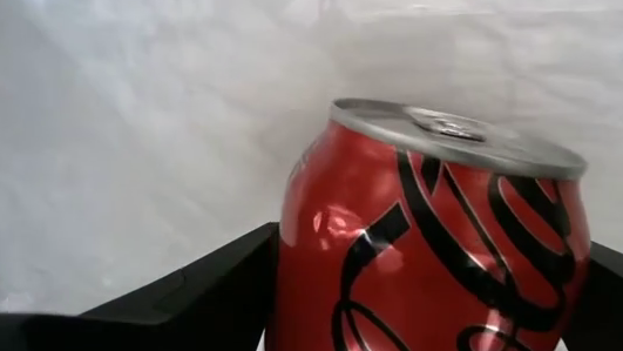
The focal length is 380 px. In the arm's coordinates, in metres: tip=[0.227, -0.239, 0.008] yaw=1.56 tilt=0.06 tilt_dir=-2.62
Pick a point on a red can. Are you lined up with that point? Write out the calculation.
Red can: pixel (429, 256)
Going straight down, the gripper lands at: (403, 237)
Offset right in the picture ≈ 0.003 m
Offset up in the picture ≈ 0.013 m (as if seen from straight overhead; perspective puts the point's pixel below the landing spot)
Picture right, in the arm's axes = (cos(yaw), sin(yaw)) = (cos(1.56), sin(1.56)) = (0.011, 1.000)
Picture up, in the arm's axes = (-sin(yaw), cos(yaw)) = (-1.000, 0.011)
Move = offset right × picture right + offset up × picture up = 0.003 × (0.011, 1.000) + 0.013 × (-1.000, 0.011) = (-0.013, 0.003) m
Target = tip + move = (0.227, -0.239) + (-0.013, 0.003) = (0.214, -0.236) m
Distance to move = √((-0.013)² + 0.003²) = 0.013 m
Lined up (within 0.02 m)? 0.013 < 0.02, so yes
